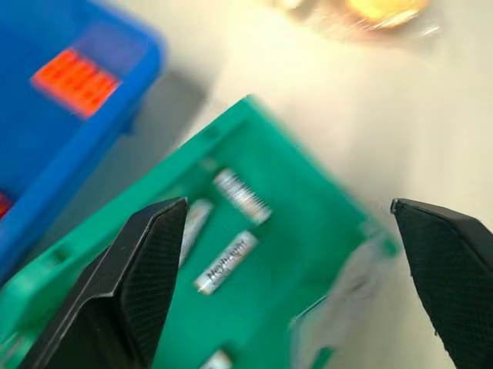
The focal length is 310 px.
Would light from a torch held at the white battery located at (199, 211) have to travel left or right across the picture to reach the orange block located at (71, 77)? left
Suppose the orange block located at (71, 77) leans over sideways onto the white battery located at (199, 211). Which side of the orange block located at (71, 77) should be propped, right or left, camera's view? right
